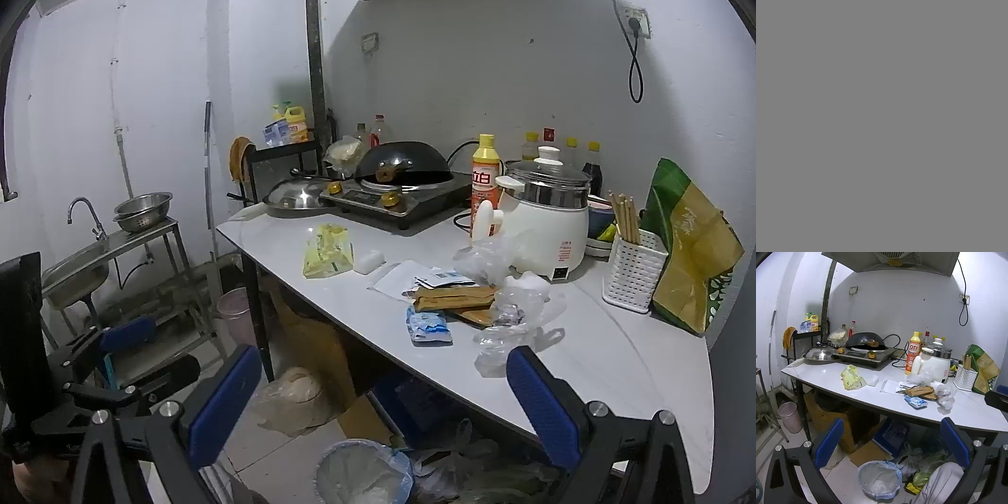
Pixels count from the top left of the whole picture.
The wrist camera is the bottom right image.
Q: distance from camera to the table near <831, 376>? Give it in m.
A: I'd say 0.546 m.
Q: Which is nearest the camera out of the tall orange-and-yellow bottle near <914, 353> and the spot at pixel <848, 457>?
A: The tall orange-and-yellow bottle near <914, 353> sits closer.
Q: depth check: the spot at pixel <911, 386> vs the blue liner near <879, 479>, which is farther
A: It's the blue liner near <879, 479>.
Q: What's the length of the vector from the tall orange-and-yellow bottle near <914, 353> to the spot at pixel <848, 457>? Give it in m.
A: Straight line: 0.927 m.
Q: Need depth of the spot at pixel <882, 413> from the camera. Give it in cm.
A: It's roughly 38.0 cm from the lens.
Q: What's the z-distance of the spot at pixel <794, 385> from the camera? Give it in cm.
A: 104.1 cm from the camera.
